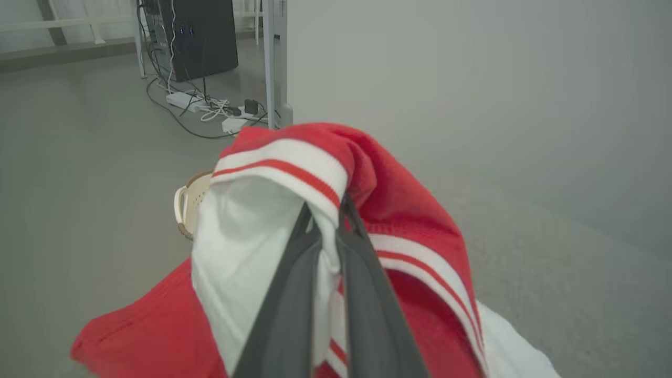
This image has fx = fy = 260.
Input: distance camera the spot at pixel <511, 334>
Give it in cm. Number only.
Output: 15.7
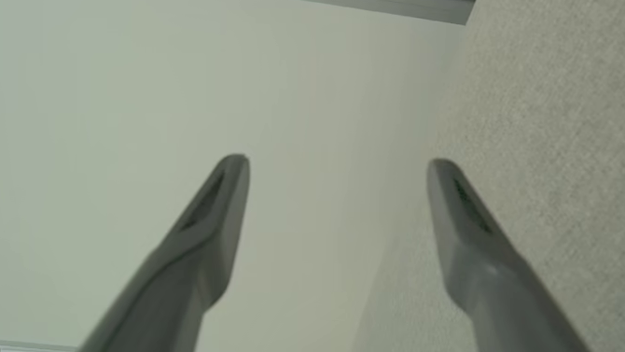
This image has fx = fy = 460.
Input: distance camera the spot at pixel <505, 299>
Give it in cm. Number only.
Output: 7.2
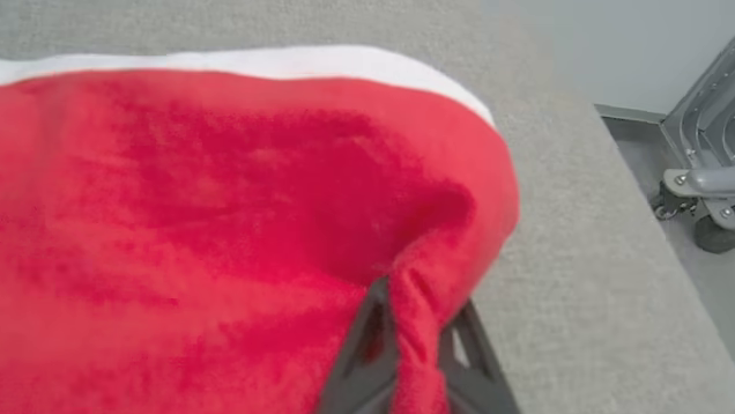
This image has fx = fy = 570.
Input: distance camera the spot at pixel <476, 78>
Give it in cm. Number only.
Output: 24.2
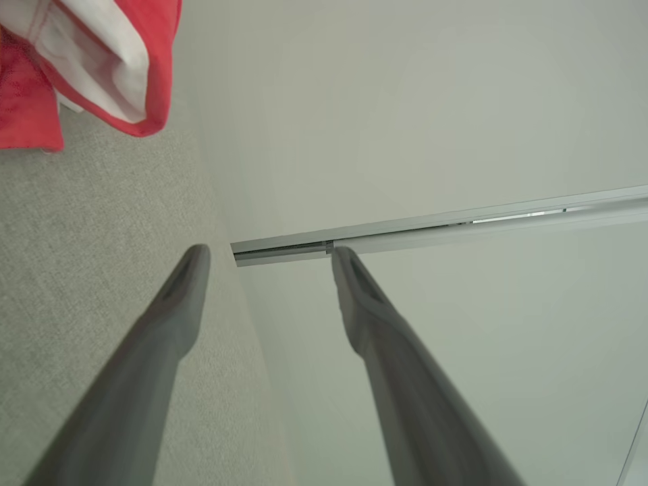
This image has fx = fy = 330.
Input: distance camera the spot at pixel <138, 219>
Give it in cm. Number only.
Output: 21.7
